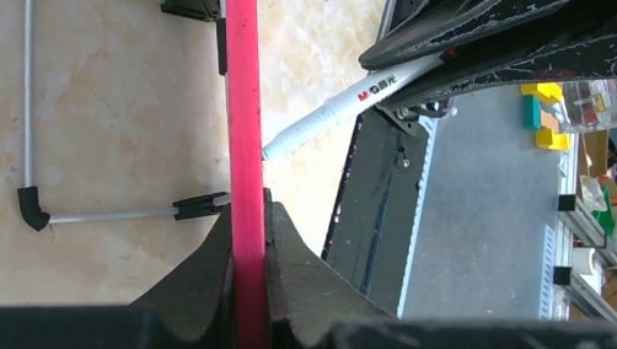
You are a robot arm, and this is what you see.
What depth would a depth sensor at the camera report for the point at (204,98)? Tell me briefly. 15.3 in, roughly.
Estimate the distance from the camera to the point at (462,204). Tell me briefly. Approximately 26.5 in.
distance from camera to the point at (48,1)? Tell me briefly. Roughly 11.9 in from the viewpoint.
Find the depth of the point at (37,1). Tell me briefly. Depth: 11.7 in.
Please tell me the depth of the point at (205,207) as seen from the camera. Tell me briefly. About 14.8 in from the camera.
